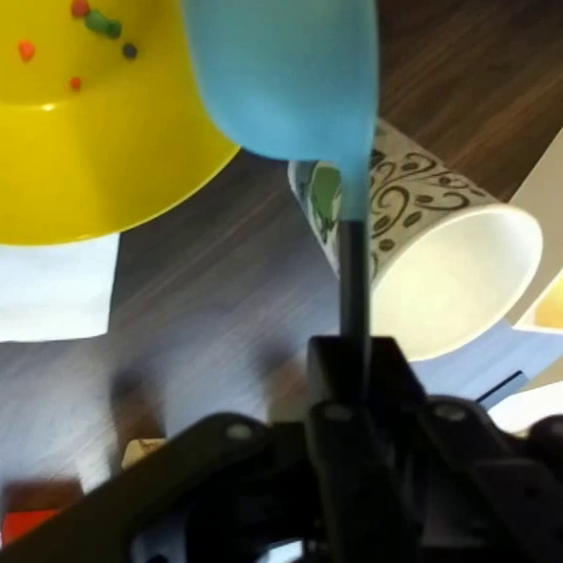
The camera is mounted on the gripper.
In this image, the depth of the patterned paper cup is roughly 32.5 cm.
